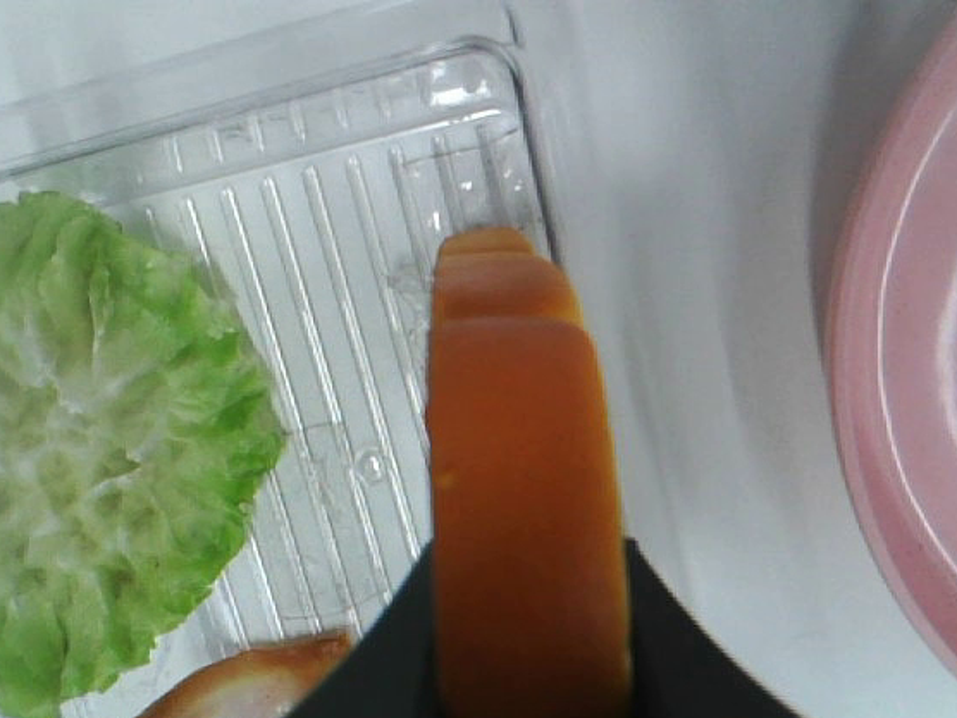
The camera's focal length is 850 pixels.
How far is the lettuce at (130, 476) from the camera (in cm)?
20.2
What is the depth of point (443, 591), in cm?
7.9
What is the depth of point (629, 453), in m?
0.21
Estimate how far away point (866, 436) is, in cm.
18.6
